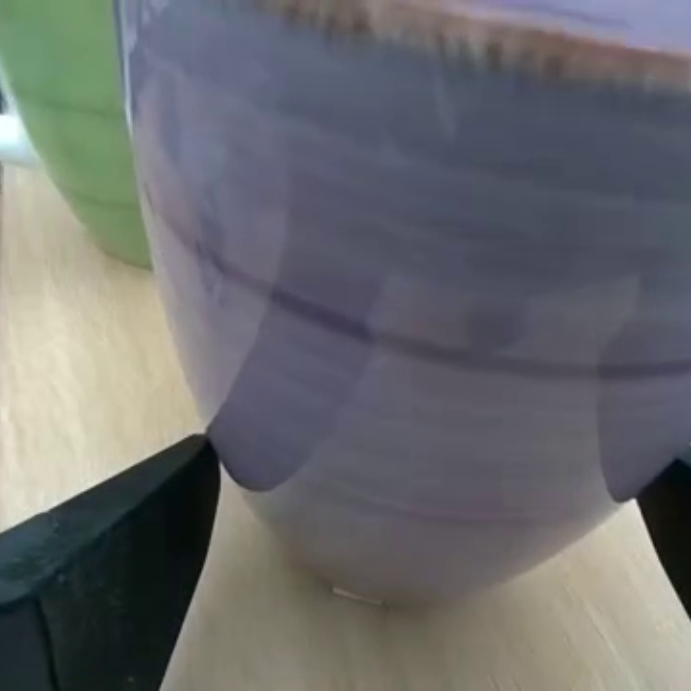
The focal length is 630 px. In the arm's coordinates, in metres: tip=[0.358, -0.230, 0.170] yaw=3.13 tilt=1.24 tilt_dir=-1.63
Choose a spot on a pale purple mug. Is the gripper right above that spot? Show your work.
Pale purple mug: pixel (536, 288)
Where the gripper would land: (410, 543)
Offset right in the image ≈ -0.002 m
Offset up in the image ≈ -0.021 m, ignoring height (the point only appears above the landing spot because of the viewpoint)
Image right, in the arm's axes = (cos(yaw), sin(yaw)) = (cos(3.13), sin(3.13)) = (-1.000, 0.012)
Image up, in the arm's axes = (-sin(yaw), cos(yaw)) = (-0.012, -1.000)
Move = offset right × image right + offset up × image up = -0.002 × (-1.000, 0.012) + (-0.021) × (-0.012, -1.000) = (0.002, 0.021) m
Goal = tip + move = (0.358, -0.230) + (0.002, 0.021) = (0.360, -0.209) m
Distance to move = √(0.002² + 0.021²) = 0.021 m
Lined up (within 0.02 m)? 0.021 ≥ 0.02, so no
